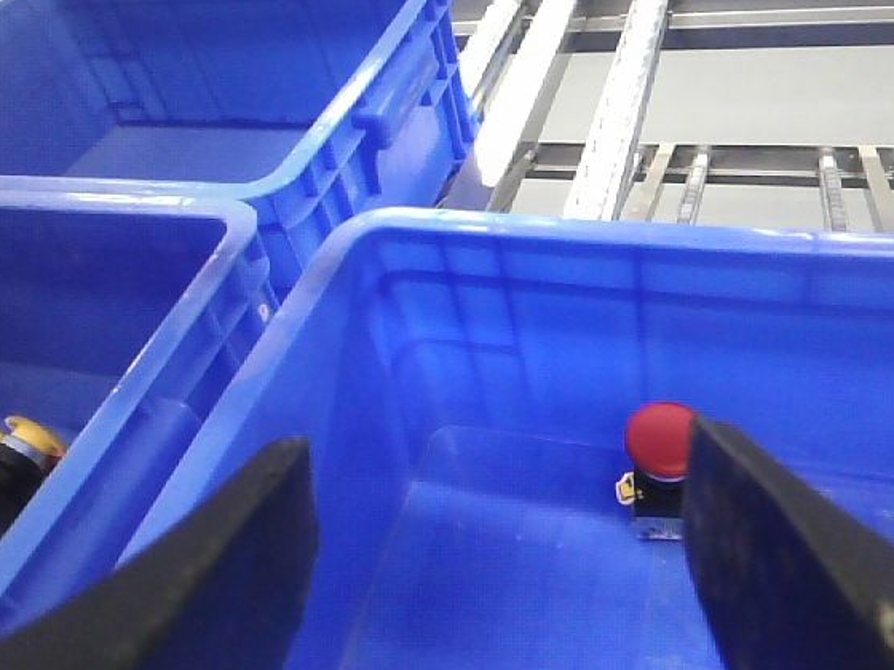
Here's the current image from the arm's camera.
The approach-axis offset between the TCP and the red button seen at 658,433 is 20.1 centimetres.
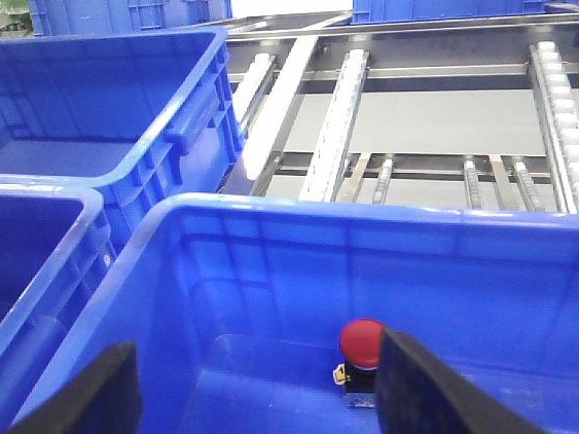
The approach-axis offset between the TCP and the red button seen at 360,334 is 20.4 centimetres.
